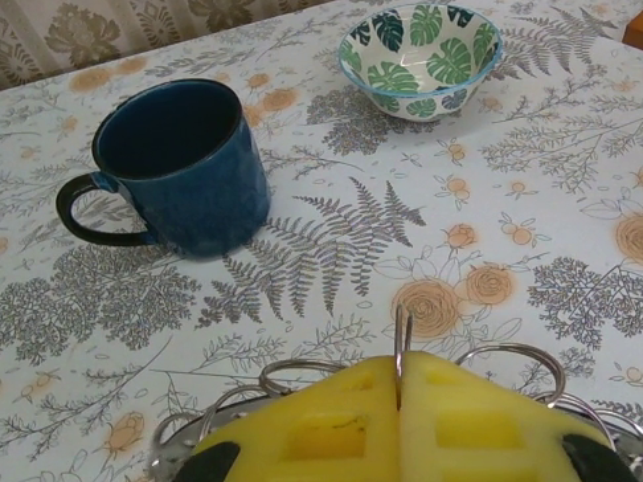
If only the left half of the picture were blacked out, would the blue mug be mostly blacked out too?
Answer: yes
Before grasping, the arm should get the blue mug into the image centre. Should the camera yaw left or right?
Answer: left
